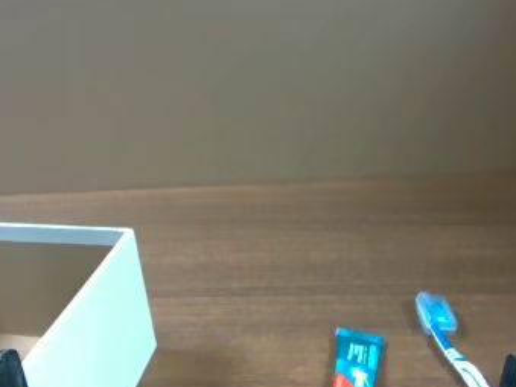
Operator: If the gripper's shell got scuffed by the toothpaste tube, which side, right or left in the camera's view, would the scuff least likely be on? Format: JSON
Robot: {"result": "left"}
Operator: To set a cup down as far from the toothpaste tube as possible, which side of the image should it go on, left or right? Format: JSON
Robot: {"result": "left"}
